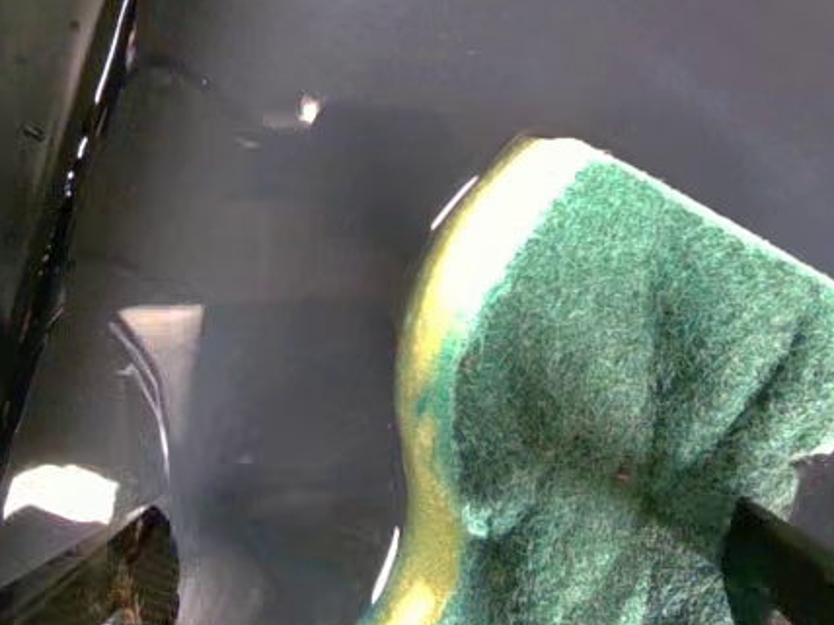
In order to align with the green-and-yellow sponge at (645, 394), should the arm translate left or right?

From the hand's current position, the green-and-yellow sponge at (645, 394) is to the right.

What is the depth value of the green-and-yellow sponge at (645, 394)?

The distance between the lens and the green-and-yellow sponge at (645, 394) is 8.4 cm.

